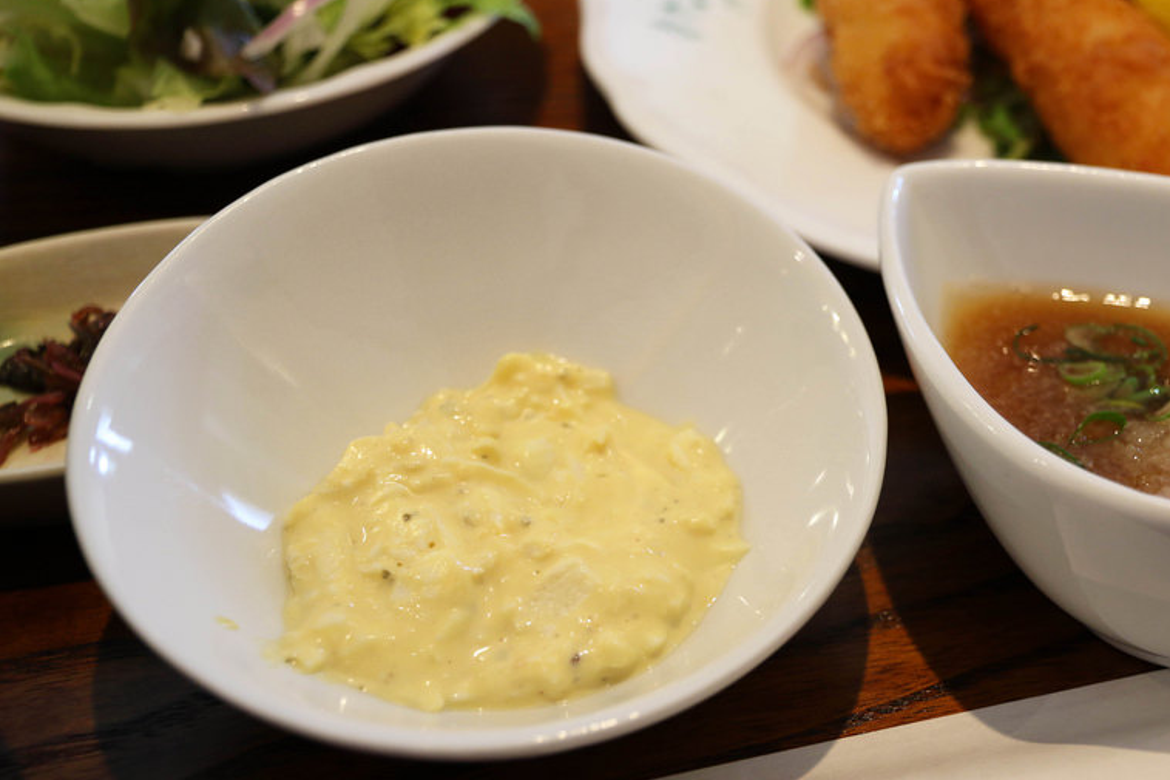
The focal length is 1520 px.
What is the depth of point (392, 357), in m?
0.241
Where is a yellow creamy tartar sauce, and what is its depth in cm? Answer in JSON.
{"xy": [510, 544], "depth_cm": 21.0}
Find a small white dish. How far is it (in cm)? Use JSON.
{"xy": [422, 325], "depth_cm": 24.4}
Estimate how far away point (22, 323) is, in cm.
25.6
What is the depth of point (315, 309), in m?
0.233
